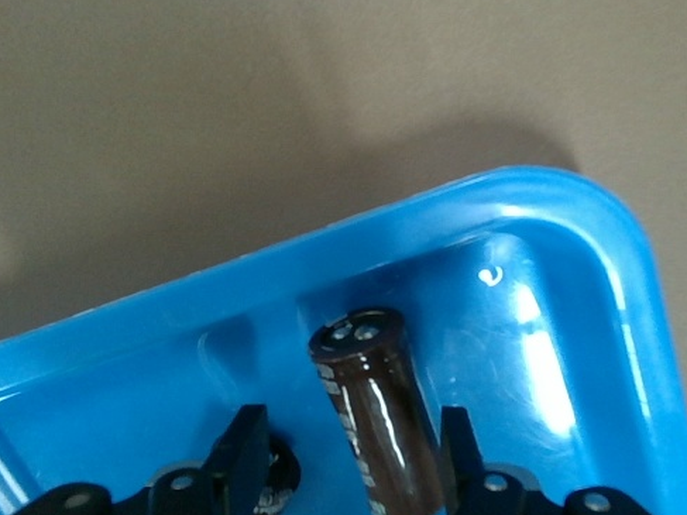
Now find how far the spot at <7, 313> is from the brown capacitor @ <377, 419>.
12.7 centimeters

dist the tray floor @ <495, 368> to the spot at <157, 416>?
11.6 centimeters

distance camera the brown capacitor @ <377, 419>
15.2 centimeters

How distant is the spot at <521, 281> from the spot at <402, 107>?
6.3 centimeters

So is the tray floor @ <495, 368> further from the camera than 7 centimeters, would you say? (yes/no)
yes

Depth comparison between the spot at <7, 313> and the spot at <171, 64>: which is farther?
the spot at <7, 313>

